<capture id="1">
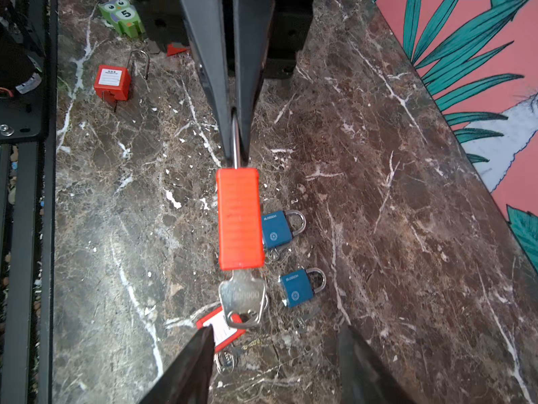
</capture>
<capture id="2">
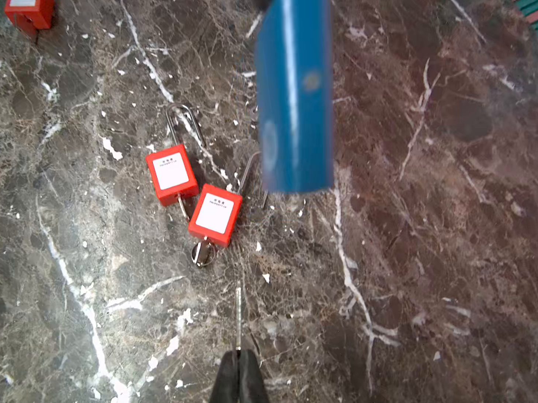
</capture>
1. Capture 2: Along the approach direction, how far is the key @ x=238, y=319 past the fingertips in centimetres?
10.1
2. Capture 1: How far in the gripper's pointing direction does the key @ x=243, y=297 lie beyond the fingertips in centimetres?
1.9
